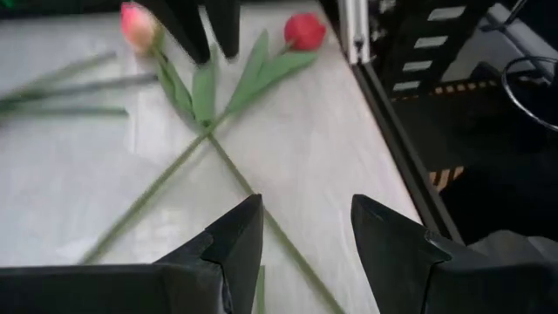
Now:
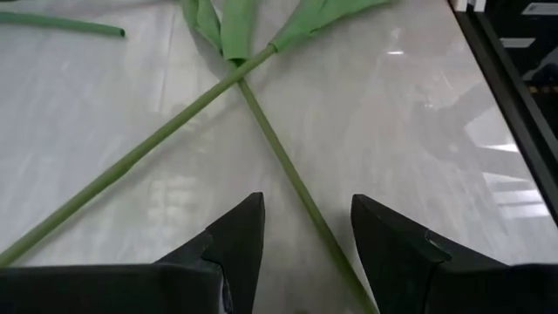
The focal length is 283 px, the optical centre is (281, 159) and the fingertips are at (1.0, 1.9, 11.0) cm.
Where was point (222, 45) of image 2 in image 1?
[195, 113]
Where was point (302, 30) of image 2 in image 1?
[246, 95]
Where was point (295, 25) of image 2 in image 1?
[241, 92]
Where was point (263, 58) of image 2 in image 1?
[223, 117]
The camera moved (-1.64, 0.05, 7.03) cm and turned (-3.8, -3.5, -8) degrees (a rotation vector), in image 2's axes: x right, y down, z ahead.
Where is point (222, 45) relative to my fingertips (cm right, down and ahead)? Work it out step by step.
In image 1: (195, 113)
Lens distortion: small
Corrected for the turn = (195, 113) rotated by (3.8, 3.5, 8) degrees = (221, 84)
Shift in y = 84 - 45 = 39 px
Pixels from centre = 84 - 159 = -75 px
Depth = (focal length × move down - pixels from centre × move ahead) / shift = (283 × 0.05 - (-75) × 7.03) / 39 = (14.15 - (-527.25)) / 39 = 541.4 / 39 = 13.9 cm
Right of the camera = (x - centre x) × depth / focal length = (222 - 281) × 13.9 / 283 = -2.9 cm
Down from the camera = (y - centre y) × depth / focal length = (45 - 159) × 13.9 / 283 = -5.6 cm
From the fingertips = (right, down, depth) - fingertips = (-2.9, -5.6, 13.9) - (1.0, 1.9, 11.0) = (-3.9, -7.5, 2.9) cm
Would closing now pinch that exact spot? no
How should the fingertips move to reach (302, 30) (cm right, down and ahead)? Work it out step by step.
In image 1: (246, 95)
Lens distortion: small
Corrected for the turn = (246, 95) rotated by (3.8, 3.5, 8) degrees = (274, 72)
Shift in y = 72 - 30 = 42 px
Pixels from centre = 72 - 159 = -87 px
Depth = (focal length × move down - pixels from centre × move ahead) / shift = (283 × 0.05 - (-87) × 7.03) / 42 = (14.15 - (-611.61)) / 42 = 625.76 / 42 = 14.9 cm
Right of the camera = (x - centre x) × depth / focal length = (302 - 281) × 14.9 / 283 = 1.1 cm
Down from the camera = (y - centre y) × depth / focal length = (30 - 159) × 14.9 / 283 = -6.8 cm
From the fingertips = (right, down, depth) - fingertips = (1.1, -6.8, 14.9) - (1.0, 1.9, 11.0) = (0.1, -8.7, 3.9) cm
Would closing now pinch that exact spot? no
